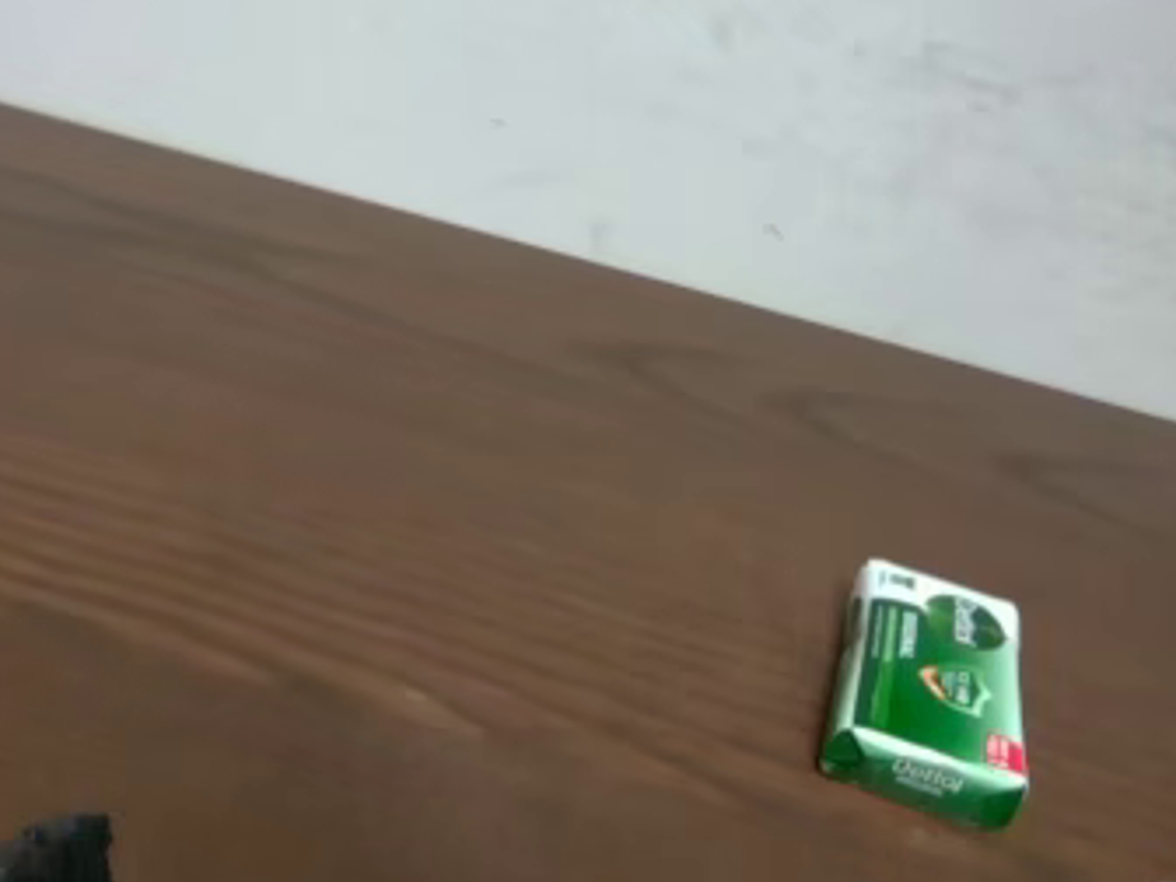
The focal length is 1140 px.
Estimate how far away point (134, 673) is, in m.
0.31
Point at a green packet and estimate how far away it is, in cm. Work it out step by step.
Position in the image: (922, 729)
Opposite edges: (842, 677), (1020, 712)
Apparent size = √((1020 - 842)² + (712 - 677)²) = 181 px
Actual size ≈ 5.6 cm
Distance from the camera = focal length · actual size / apparent size = 1140 · 5.6 / 181 = 35.3 cm
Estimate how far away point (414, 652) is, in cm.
34.4
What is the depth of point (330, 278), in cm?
53.2
